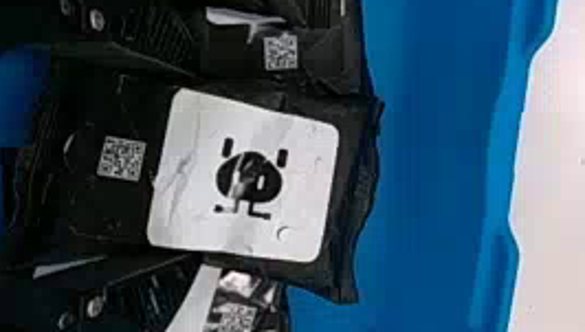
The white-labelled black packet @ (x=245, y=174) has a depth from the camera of seventeen centimetres.
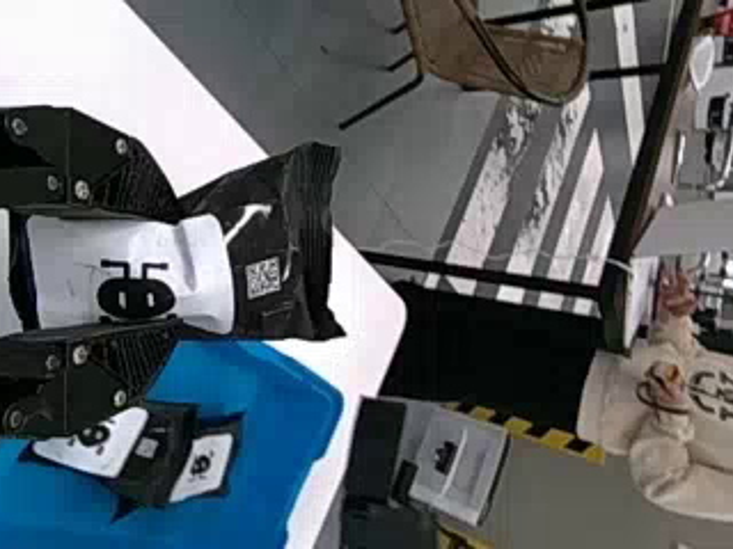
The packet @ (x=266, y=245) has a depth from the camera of seventeen centimetres.
